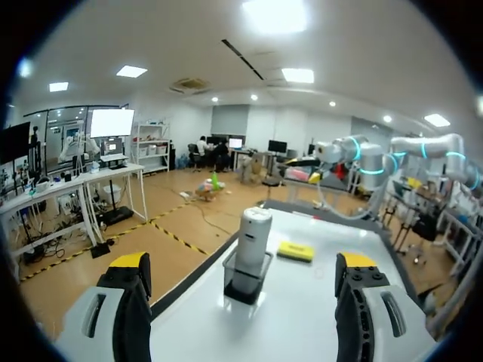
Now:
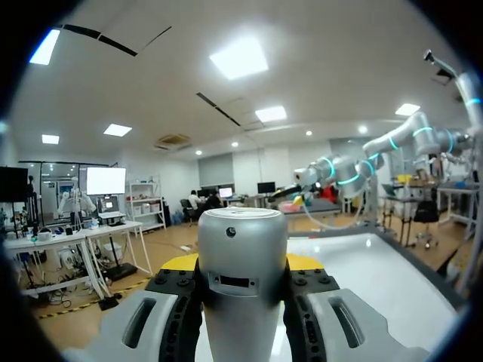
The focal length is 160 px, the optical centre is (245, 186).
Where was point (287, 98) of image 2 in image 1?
[318, 64]
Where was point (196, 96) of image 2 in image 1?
[221, 43]
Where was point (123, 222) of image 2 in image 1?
[125, 165]
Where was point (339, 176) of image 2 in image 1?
[364, 164]
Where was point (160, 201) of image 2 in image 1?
[167, 144]
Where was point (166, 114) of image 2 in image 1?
[185, 57]
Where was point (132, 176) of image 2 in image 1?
[142, 117]
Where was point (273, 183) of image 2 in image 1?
[285, 144]
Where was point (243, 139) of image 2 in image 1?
[264, 93]
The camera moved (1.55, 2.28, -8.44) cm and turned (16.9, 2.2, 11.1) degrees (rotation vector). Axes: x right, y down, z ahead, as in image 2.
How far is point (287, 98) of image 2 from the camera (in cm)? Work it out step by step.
In image 1: (318, 64)
Lens distortion: too large to triangulate
Estimated depth ≈ 259.2 cm
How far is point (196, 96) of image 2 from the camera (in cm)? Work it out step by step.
In image 1: (221, 43)
Lens distortion: too large to triangulate
Estimated depth ≈ 229.7 cm
